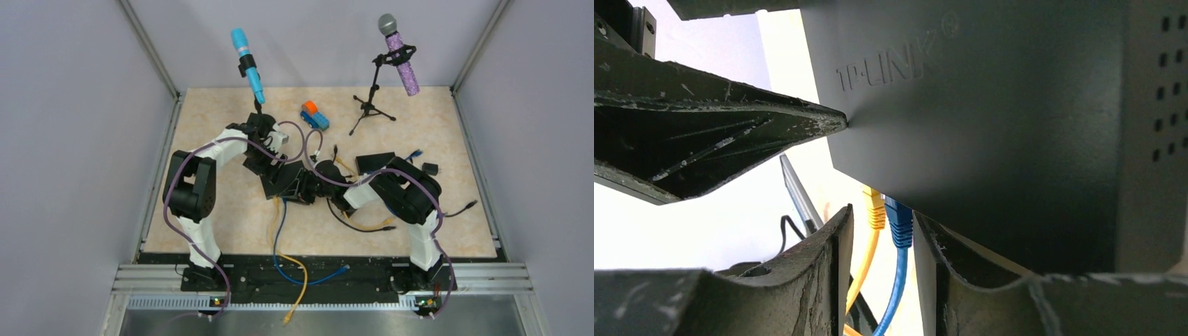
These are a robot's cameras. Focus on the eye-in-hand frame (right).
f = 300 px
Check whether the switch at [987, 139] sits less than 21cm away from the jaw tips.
yes

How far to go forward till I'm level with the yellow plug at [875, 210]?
11mm

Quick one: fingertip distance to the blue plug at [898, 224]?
11mm

